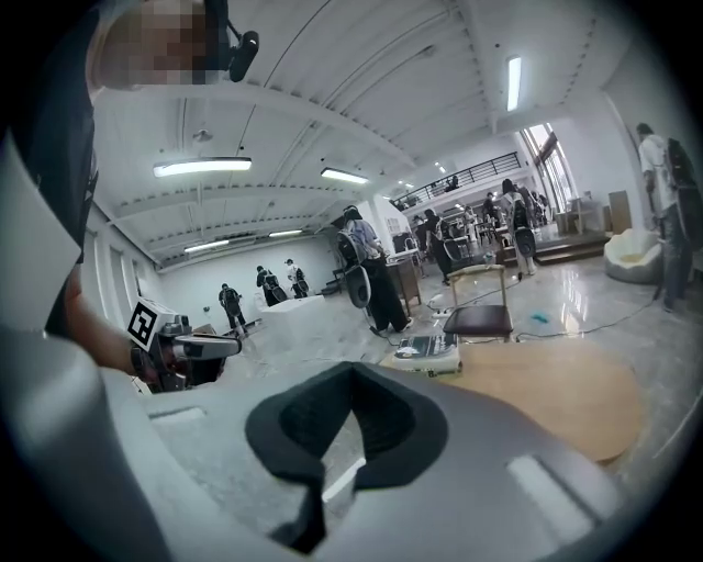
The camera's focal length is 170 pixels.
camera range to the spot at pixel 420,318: 2.05m
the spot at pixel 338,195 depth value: 4.29m
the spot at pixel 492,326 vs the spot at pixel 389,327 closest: the spot at pixel 492,326
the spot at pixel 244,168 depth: 1.71m
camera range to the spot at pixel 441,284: 3.13m
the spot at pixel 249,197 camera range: 2.69m
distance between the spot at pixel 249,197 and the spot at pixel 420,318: 3.61m
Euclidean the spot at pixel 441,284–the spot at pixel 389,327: 1.73m
